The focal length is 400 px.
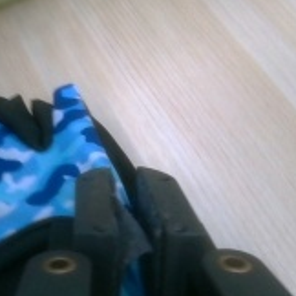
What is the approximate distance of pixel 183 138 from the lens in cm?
15.5

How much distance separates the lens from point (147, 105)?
0.528ft

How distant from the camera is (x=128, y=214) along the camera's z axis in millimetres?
91

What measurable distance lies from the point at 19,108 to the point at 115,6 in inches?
3.31

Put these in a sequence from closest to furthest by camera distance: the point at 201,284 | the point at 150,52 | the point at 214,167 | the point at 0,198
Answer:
the point at 201,284
the point at 0,198
the point at 214,167
the point at 150,52

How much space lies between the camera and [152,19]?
183 millimetres

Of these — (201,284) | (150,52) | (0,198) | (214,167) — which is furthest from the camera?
(150,52)

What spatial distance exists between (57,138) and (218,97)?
7.1 centimetres

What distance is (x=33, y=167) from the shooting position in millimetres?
118

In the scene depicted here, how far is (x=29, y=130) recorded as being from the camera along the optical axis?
0.401 ft

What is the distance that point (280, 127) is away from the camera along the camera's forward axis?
158mm

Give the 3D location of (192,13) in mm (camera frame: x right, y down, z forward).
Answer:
(19, -59, 185)

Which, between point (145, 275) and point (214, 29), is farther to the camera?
point (214, 29)

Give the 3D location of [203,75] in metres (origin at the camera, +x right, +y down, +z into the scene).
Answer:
(0.022, -0.029, 0.169)

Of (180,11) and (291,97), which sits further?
(180,11)

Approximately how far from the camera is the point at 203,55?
0.17m

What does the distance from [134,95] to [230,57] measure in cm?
4.4

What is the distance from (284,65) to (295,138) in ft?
0.11

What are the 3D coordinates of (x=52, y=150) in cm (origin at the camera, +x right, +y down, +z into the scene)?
(-3.0, 0.1, 12.2)

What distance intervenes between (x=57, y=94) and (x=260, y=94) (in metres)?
0.08

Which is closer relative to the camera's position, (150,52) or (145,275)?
(145,275)

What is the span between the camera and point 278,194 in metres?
0.14
